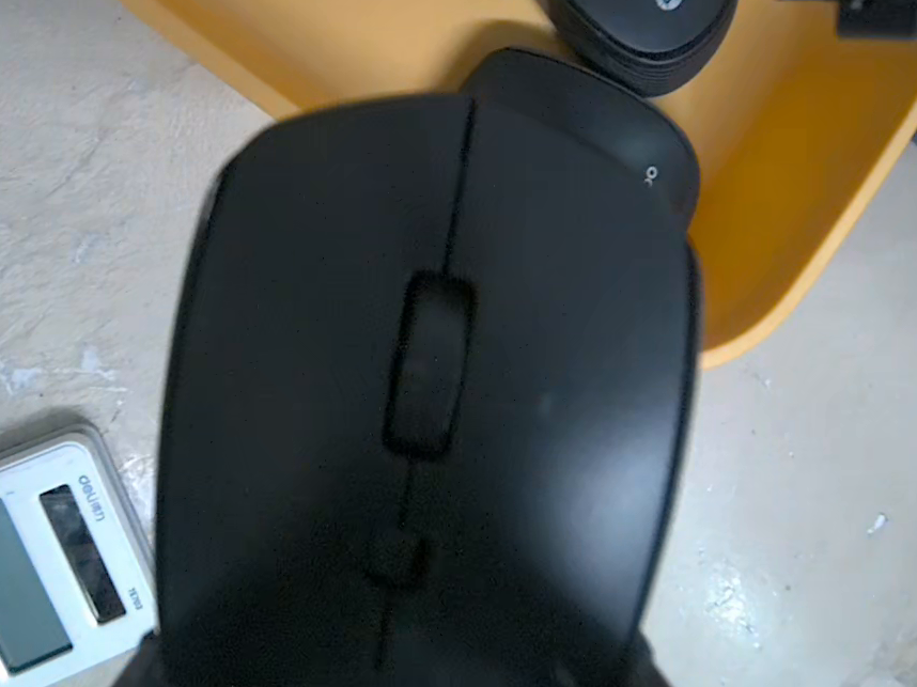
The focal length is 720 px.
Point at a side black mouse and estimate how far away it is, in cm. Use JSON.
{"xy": [333, 645], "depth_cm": 7.5}
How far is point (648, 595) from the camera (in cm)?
7.4
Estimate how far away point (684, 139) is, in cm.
24.3
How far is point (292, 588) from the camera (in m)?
0.074
